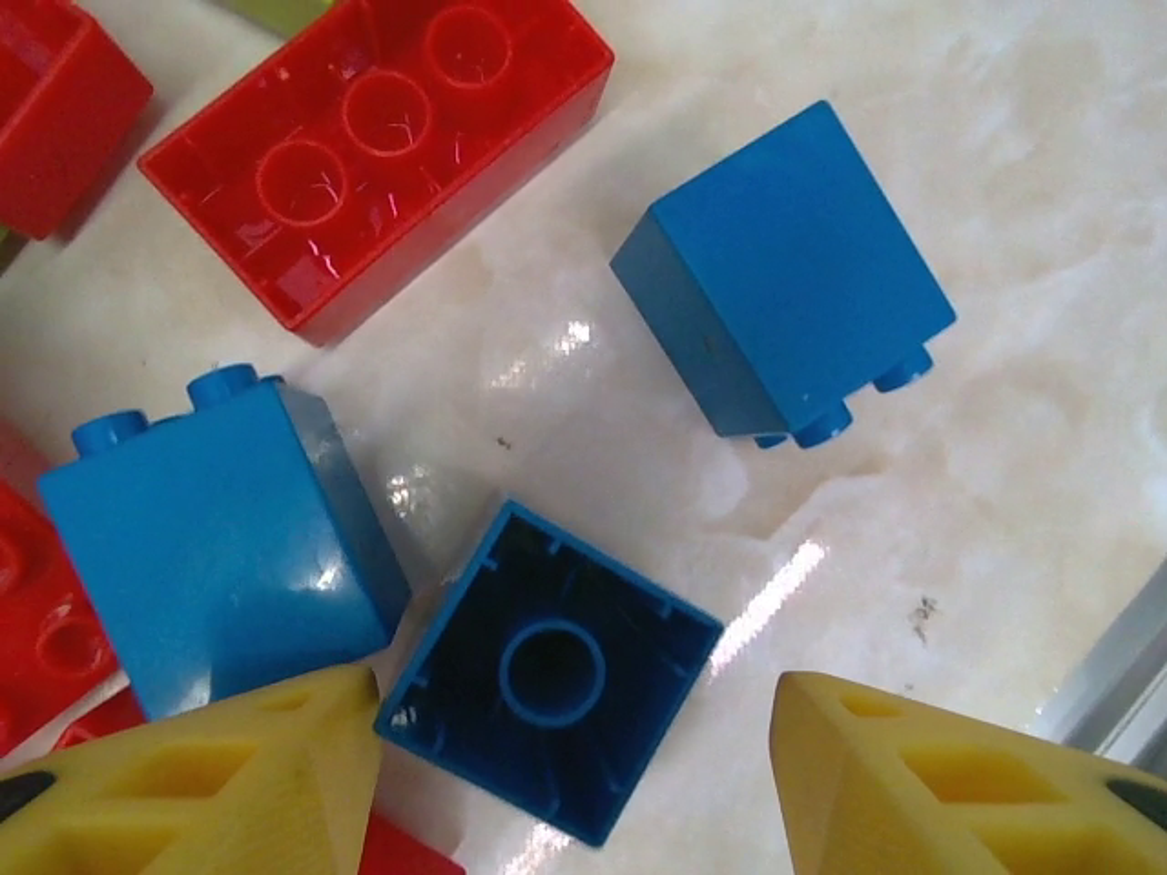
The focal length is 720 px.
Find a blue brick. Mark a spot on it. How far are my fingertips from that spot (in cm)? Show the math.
Where the fingertips would meet: at (577, 705), depth ≈ 9.4 cm
Blue brick: at (775, 274), depth ≈ 10.1 cm
Ahead = object depth − fingertip depth = 10.1 − 9.4 = 0.7 cm
Right of the fingertips ≈ 2.8 cm
Down from the fingertips ≈ -5.8 cm
Total distance = √(ahead² + right² + down²) = √(0.7² + 2.8² + (-5.8)²) = 6.5 cm
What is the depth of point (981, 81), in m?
0.140
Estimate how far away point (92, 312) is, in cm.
11.9
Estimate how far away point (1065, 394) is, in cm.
14.1
